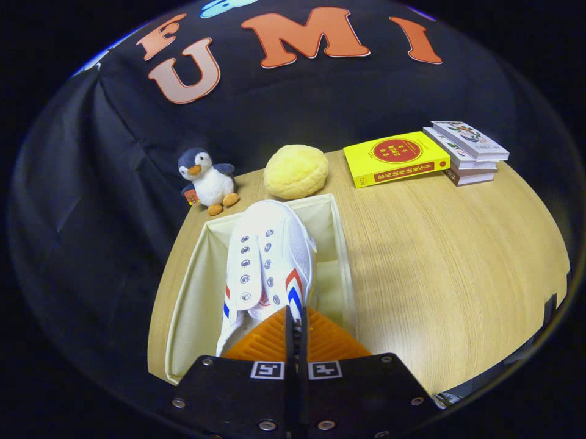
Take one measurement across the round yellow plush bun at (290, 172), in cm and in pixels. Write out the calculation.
True span ≈ 16.1 cm
Edge pixels: (263, 172), (329, 172)
Apparent span = 329 - 263 = 66 px
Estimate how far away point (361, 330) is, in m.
0.262
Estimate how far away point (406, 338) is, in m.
0.223
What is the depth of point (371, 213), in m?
0.416
